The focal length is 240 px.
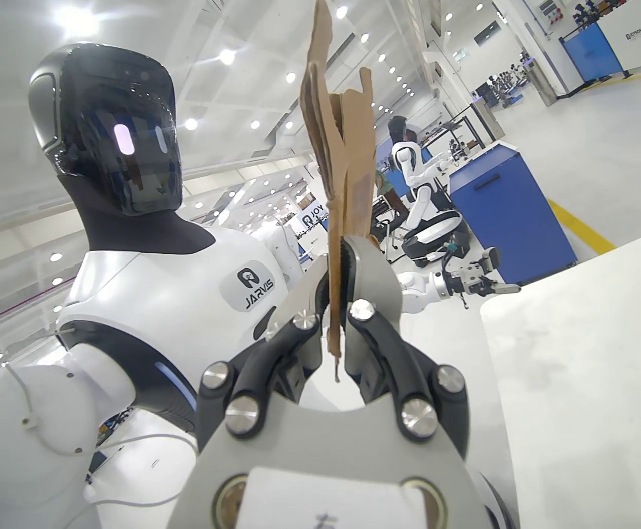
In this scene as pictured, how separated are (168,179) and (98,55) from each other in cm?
15.8

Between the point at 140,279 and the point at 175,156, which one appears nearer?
the point at 140,279

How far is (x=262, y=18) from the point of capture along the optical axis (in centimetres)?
365.6

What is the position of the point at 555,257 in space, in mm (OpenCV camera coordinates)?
(1297, 31, 1333)

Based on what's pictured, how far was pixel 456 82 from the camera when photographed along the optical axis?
19.353ft

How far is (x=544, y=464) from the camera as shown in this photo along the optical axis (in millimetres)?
358

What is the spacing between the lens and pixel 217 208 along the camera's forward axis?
6393 mm

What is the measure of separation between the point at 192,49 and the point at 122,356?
489.1cm

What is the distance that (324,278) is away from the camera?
11.2 cm

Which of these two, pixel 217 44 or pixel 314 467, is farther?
pixel 217 44

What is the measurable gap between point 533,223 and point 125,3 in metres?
4.646

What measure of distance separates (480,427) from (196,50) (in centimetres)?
537.8

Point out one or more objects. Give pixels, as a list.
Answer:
- cardboard [340,165]

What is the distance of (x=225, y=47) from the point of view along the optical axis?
3.739 m

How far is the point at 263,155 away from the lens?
263.98 inches

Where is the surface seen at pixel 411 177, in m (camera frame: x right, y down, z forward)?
(0.813, -0.705, 2.294)

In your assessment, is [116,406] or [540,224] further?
[540,224]

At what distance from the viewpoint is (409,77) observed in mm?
6199
